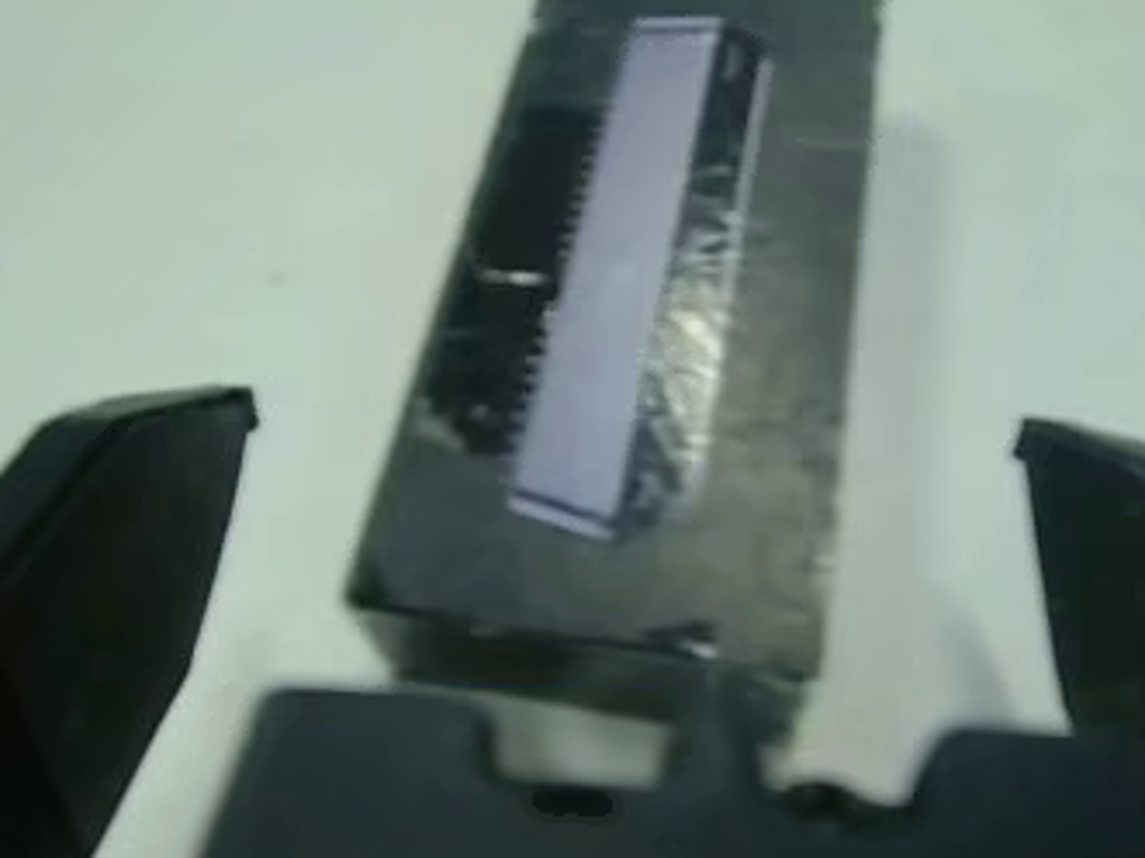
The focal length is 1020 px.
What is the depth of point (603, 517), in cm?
11.0
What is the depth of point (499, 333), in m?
0.123
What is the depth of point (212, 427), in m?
0.101
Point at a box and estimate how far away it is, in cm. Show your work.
Location: (610, 465)
Edges: (433, 322), (845, 364)
Size in pixels = sqrt((845 - 433)**2 + (364 - 322)**2) = 414 px
True size ~ 5.0 cm
Depth = focal length * true size / size in pixels = 1020 * 5.0 / 414 = 12.3 cm
